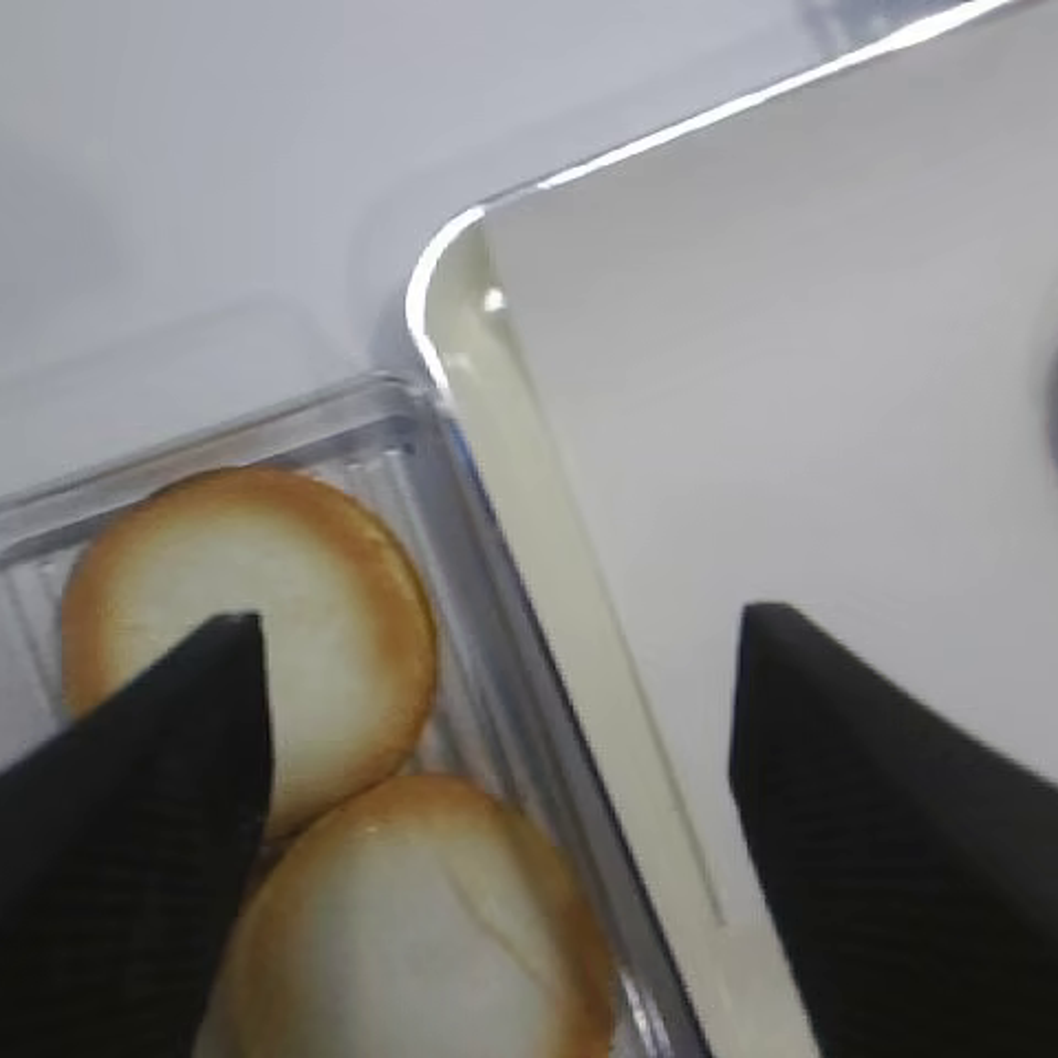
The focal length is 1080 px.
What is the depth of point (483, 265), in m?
0.285
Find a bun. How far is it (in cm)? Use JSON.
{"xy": [281, 545], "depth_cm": 25.9}
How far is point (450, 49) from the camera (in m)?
0.282
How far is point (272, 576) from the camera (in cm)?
25.4
